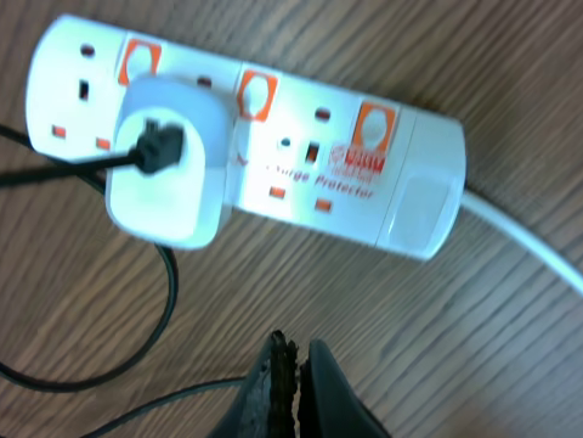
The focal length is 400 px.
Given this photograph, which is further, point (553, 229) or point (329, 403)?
point (553, 229)

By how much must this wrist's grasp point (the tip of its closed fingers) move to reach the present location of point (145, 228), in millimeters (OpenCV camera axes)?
(-66, -30, 76)

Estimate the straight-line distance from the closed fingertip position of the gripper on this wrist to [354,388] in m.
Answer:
0.170

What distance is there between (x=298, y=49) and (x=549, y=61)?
119mm

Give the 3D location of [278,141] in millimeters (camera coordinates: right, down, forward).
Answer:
(-6, -35, 179)

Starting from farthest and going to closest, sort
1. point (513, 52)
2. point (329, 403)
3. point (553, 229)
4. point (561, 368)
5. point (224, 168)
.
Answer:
point (561, 368) → point (553, 229) → point (513, 52) → point (224, 168) → point (329, 403)

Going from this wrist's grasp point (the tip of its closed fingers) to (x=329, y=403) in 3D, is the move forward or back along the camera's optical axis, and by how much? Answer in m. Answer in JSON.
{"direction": "back", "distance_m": 0.031}

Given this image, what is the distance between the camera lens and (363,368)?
0.788 feet

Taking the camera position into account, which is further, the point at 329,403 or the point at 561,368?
the point at 561,368

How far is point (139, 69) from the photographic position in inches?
7.09

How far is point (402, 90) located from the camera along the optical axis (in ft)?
0.627

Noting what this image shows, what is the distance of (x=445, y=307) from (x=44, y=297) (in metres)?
0.245

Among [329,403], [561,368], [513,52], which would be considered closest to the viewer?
[329,403]

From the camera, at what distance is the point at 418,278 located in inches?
8.62

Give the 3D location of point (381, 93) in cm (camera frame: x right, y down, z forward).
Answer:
(4.5, -6.2, 19.3)

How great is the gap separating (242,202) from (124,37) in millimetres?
92

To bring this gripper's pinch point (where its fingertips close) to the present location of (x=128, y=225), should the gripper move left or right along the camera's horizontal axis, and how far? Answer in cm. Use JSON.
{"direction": "left", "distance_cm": 7.3}

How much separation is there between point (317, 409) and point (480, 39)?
0.605 feet

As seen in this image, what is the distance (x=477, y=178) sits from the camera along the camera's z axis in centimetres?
19.9

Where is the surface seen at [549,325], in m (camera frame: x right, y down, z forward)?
(0.147, 0.060, 0.217)

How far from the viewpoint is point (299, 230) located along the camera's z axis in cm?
21.9

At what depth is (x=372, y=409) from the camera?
24.8 centimetres

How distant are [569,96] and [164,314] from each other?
24.8 centimetres

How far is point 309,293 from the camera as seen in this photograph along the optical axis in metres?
0.230

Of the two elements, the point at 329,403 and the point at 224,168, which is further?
the point at 224,168

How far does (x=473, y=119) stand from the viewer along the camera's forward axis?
0.626 ft

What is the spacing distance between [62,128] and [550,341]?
284 mm
